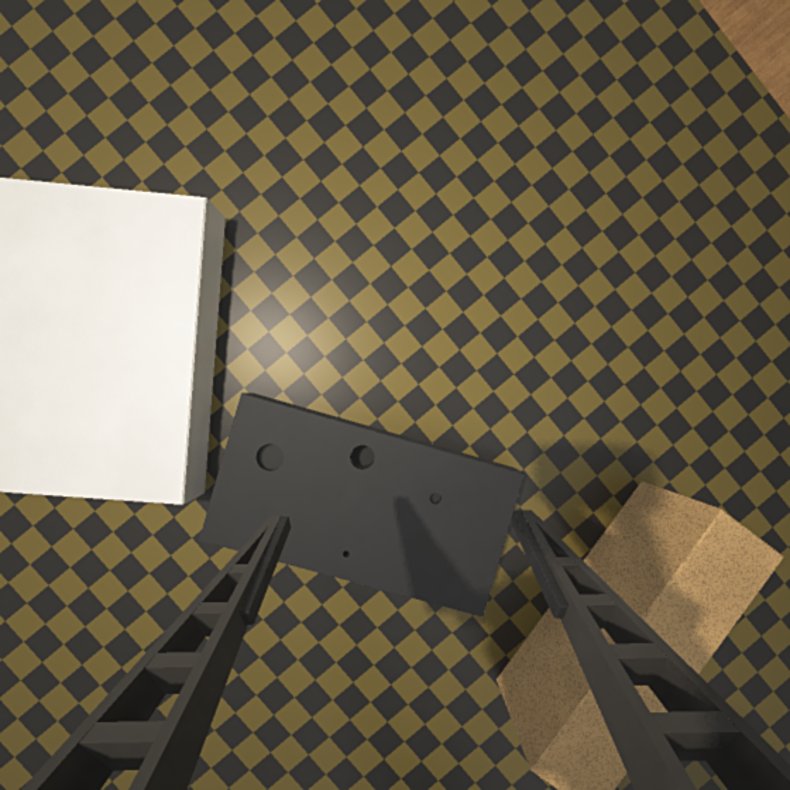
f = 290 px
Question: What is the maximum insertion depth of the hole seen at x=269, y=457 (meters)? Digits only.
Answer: 0.004

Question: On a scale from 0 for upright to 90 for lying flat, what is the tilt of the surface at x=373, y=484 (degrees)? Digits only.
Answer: 90

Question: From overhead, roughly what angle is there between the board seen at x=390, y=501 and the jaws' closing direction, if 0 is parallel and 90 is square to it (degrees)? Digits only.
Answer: 18

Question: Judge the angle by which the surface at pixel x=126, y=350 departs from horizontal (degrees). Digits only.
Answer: 0

